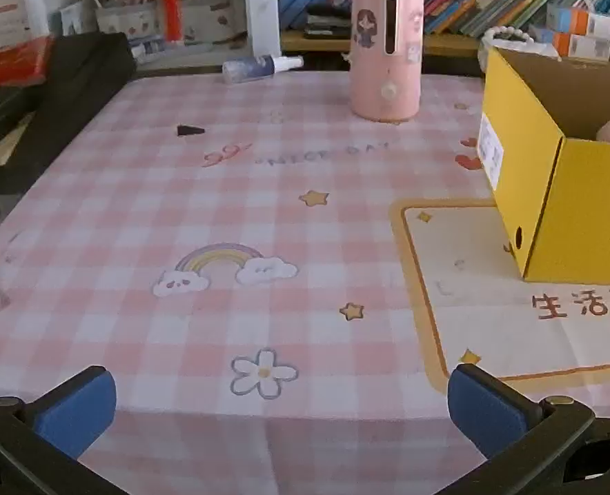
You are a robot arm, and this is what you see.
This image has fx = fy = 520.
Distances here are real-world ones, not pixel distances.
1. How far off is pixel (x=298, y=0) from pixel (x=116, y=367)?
65.8cm
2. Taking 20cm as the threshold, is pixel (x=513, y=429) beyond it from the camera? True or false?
false
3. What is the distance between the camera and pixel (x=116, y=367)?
29.9cm
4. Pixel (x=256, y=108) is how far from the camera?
62.0cm
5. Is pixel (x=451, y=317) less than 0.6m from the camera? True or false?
true
